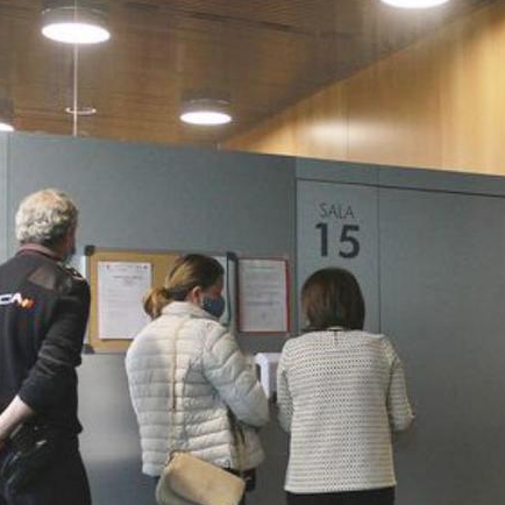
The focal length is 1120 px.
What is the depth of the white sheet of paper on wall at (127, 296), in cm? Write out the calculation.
Edges: (124, 260), (124, 341)
True span ≈ 30.5 cm
Span in pixels = 341 - 260 = 81 px
Depth = focal length * true span / span in pixels = 1120 * 30.5 / 81 = 421.7 cm
